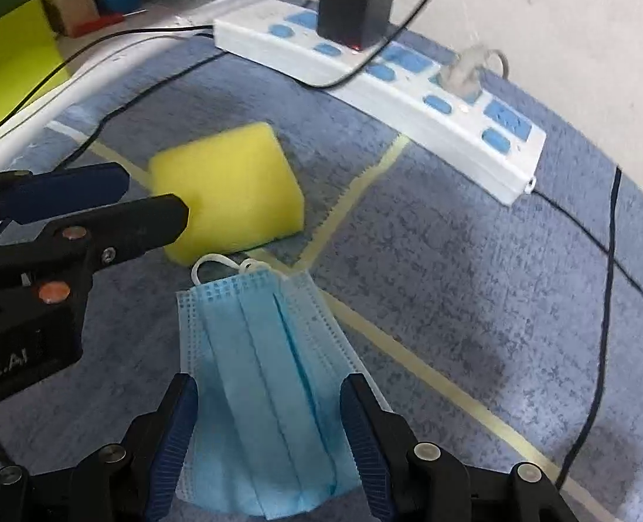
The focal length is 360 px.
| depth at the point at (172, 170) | 140 mm |
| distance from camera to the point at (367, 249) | 169 mm |
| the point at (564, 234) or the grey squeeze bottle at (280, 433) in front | not in the image |
